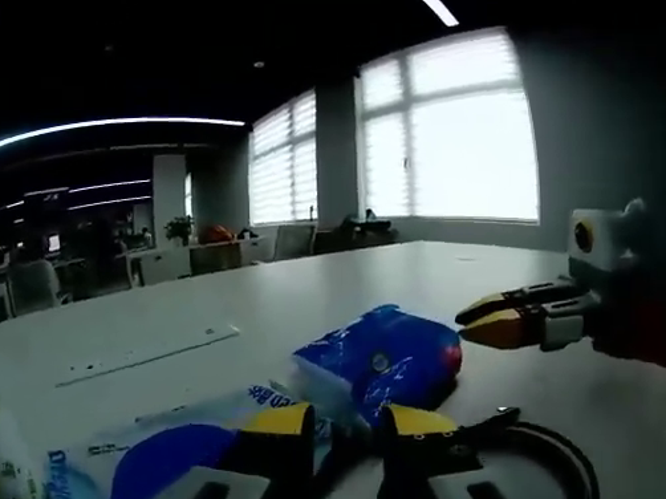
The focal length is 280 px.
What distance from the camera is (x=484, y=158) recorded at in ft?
7.041

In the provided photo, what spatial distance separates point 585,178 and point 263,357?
231.9 cm

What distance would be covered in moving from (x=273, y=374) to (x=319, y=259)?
84.2 centimetres

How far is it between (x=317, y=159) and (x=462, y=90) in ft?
6.855

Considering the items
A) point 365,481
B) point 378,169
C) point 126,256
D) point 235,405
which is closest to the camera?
point 365,481

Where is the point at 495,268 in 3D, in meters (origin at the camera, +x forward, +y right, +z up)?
(0.758, 0.497, -0.051)

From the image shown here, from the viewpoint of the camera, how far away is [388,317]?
24.4 cm

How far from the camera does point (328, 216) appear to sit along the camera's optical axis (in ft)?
11.862

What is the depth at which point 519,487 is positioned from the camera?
94mm

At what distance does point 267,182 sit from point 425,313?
4.703 meters

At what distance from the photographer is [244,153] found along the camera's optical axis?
5.048m

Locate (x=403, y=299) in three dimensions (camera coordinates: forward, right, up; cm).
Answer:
(51.7, 13.5, -9.4)

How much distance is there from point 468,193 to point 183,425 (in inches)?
102.95

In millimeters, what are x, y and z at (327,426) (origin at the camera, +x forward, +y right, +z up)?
(152, -6, -111)

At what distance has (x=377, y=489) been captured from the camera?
124 millimetres

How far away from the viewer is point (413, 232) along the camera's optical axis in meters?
2.746

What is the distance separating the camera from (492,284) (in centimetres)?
57.4

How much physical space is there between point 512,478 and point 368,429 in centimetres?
10.8

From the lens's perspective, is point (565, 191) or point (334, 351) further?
point (565, 191)

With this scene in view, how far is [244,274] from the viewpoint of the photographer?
88.9 cm

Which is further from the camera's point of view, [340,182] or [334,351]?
[340,182]

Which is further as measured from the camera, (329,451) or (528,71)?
(528,71)

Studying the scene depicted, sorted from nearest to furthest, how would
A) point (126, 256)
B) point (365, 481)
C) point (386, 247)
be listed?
point (365, 481) → point (386, 247) → point (126, 256)
